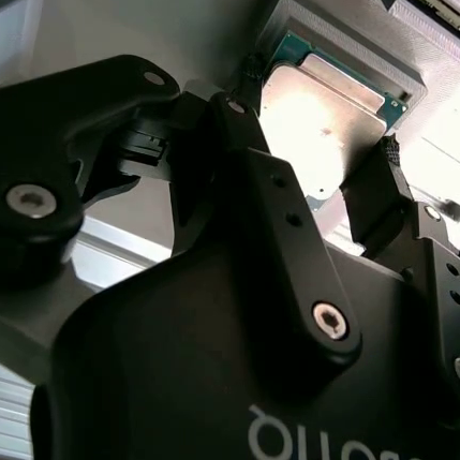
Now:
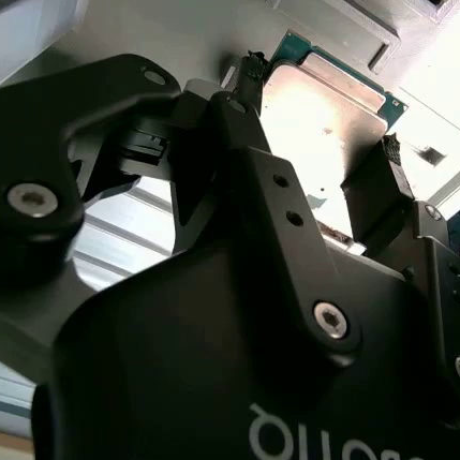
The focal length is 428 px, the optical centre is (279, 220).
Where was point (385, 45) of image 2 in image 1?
[406, 93]
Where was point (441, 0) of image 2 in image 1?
out of view
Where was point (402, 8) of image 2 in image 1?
[431, 50]
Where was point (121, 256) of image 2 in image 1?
hidden
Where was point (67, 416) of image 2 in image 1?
on the gripper
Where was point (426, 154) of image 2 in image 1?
[448, 209]
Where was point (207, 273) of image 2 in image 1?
on the gripper
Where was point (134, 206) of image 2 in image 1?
[109, 261]
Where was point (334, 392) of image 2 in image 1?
on the gripper
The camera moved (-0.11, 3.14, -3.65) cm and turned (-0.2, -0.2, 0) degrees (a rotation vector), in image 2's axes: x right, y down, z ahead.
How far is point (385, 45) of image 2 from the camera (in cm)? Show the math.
Match in image 1: (406, 93)
Lens distortion: small
Without the rotation = (406, 93) rotated by (0.2, 0.2, 0) degrees = (408, 91)
Shift in y = 91 - 45 = 46 px
Pixels from centre = 91 - 220 = -129 px
Depth = (focal length * move down - pixels from centre * move ahead) / shift = (428 * 3.14 - (-129) * (-3.65)) / 46 = (1343.92 - 470.85) / 46 = 873.07 / 46 = 19.0 cm
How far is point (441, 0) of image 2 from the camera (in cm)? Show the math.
Match in image 1: out of view, so can't triangulate
Depth by eye: about 15.8 cm
